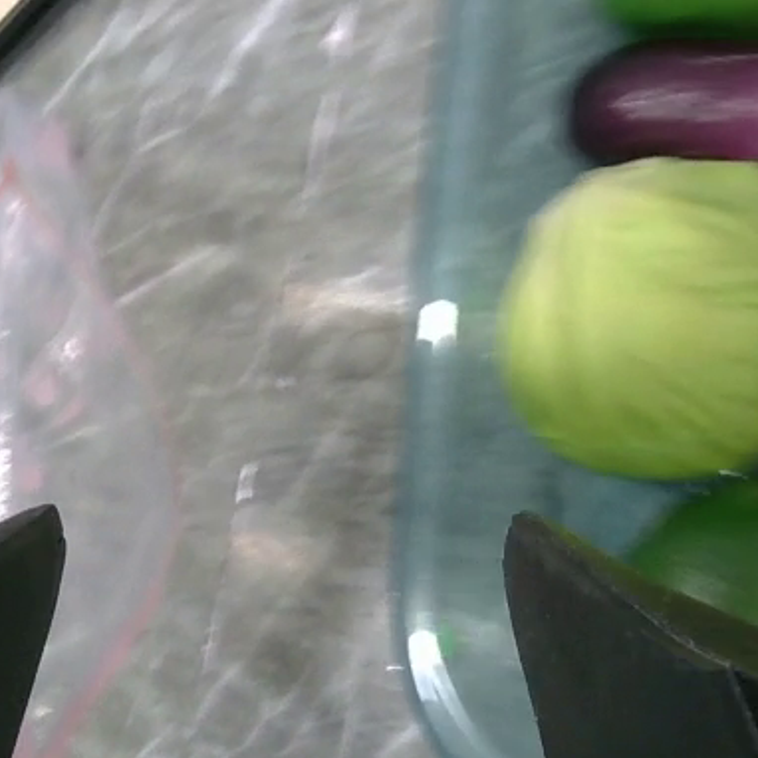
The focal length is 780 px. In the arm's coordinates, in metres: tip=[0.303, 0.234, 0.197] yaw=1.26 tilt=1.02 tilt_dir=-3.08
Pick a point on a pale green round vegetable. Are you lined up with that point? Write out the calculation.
Pale green round vegetable: at (675, 338)
Spot straight below the gripper: (535, 497)
Gap right in the image ~ 0.061 m
Gap up in the image ~ 0.047 m
Image right, in the arm's axes = (cos(yaw), sin(yaw)) = (cos(1.26), sin(1.26)) = (0.306, 0.952)
Image up, in the arm's axes = (-sin(yaw), cos(yaw)) = (-0.952, 0.306)
Move = gap right * image right + gap up * image up = 0.061 * (0.306, 0.952) + 0.047 * (-0.952, 0.306) = (-0.026, 0.072) m
Target = tip + move = (0.303, 0.234) + (-0.026, 0.072) = (0.277, 0.306) m
Distance to move = sqrt((-0.026)**2 + 0.072**2) = 0.077 m
Lined up (within 0.02 m)? 0.077 >= 0.02, so no
